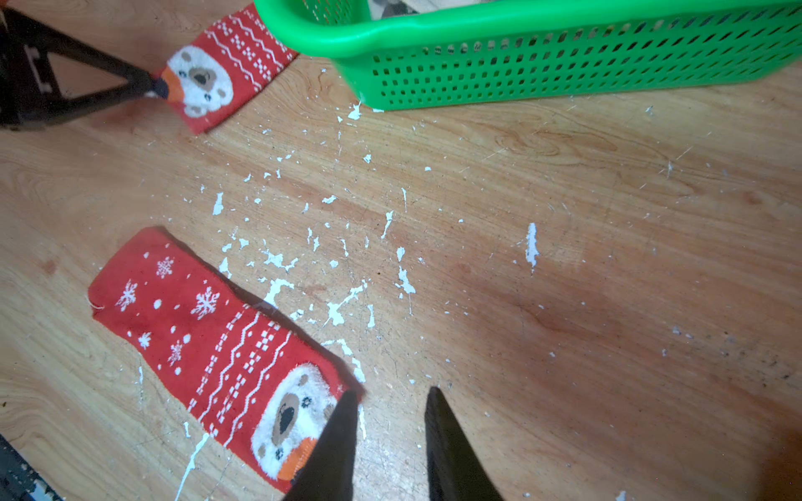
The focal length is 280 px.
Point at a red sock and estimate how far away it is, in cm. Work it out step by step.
Pixel: (257, 385)
Edges: (179, 399), (253, 307)
Apparent span = √((253 - 179)² + (399 - 307)²) = 118 px
Physical span ≈ 8.1 cm
Depth = focal length · physical span / apparent span = 280 · 8.1 / 118 = 19.2 cm
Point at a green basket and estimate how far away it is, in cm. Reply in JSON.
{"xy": [508, 49], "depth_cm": 16.4}
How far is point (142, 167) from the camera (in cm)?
26.9
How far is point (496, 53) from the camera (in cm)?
16.7
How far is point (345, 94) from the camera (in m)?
0.25
